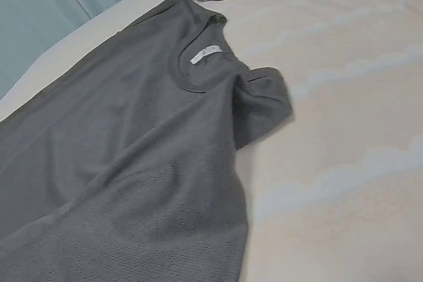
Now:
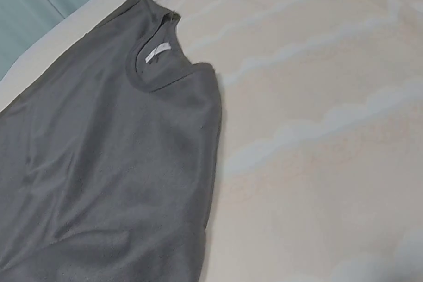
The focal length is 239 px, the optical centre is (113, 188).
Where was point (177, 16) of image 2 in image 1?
[223, 19]
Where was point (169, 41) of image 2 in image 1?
[218, 44]
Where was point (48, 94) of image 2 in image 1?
[74, 91]
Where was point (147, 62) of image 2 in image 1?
[194, 63]
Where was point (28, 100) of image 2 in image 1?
[51, 96]
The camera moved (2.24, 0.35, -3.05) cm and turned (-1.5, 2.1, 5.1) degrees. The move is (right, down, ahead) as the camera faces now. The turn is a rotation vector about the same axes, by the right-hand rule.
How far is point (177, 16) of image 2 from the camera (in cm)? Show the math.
In image 1: (223, 19)
Lens distortion: too large to triangulate
Depth ≈ 26.5 cm
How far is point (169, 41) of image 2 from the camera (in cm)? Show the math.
In image 1: (218, 44)
Lens distortion: too large to triangulate
Depth ≈ 23.6 cm
